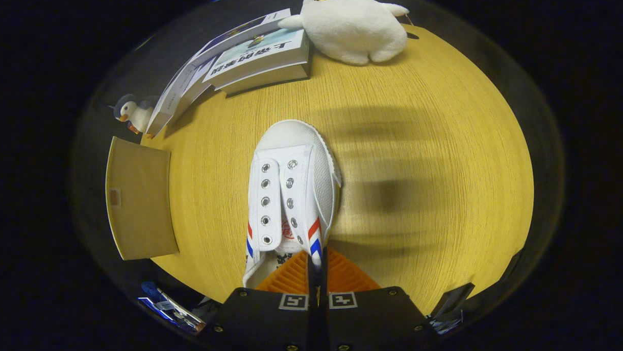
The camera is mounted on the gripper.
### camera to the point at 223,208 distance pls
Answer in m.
0.233 m

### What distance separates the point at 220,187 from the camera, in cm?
23.7 cm

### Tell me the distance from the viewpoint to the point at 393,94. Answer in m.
0.176 m

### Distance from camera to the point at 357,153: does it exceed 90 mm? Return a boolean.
true

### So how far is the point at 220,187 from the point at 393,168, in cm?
24.8 cm

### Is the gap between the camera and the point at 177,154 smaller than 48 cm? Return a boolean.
true

